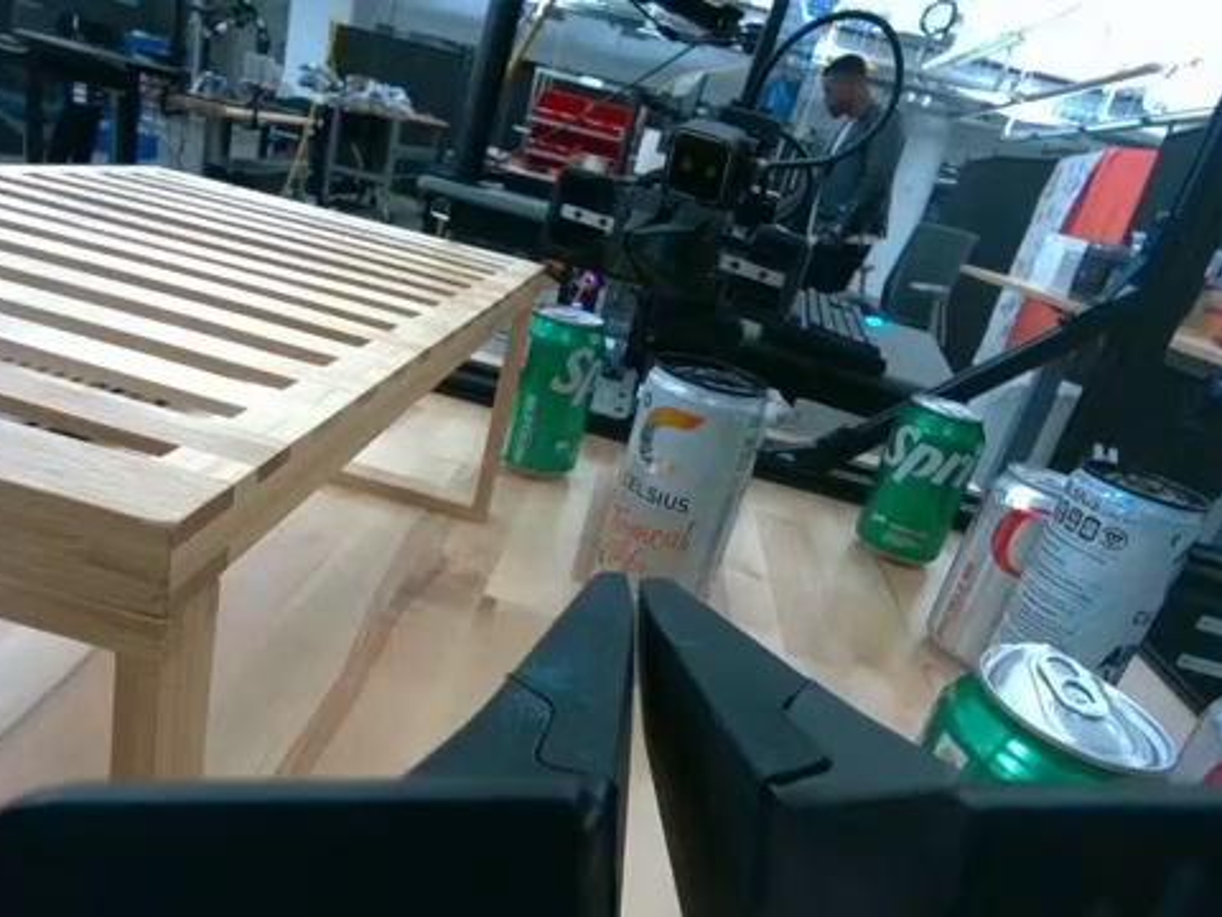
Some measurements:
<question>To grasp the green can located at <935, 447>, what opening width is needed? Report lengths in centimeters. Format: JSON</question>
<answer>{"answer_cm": 6.2}</answer>
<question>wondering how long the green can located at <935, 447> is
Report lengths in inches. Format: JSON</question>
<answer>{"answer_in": 4.9}</answer>
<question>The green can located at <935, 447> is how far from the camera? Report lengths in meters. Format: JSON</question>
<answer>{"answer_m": 0.599}</answer>
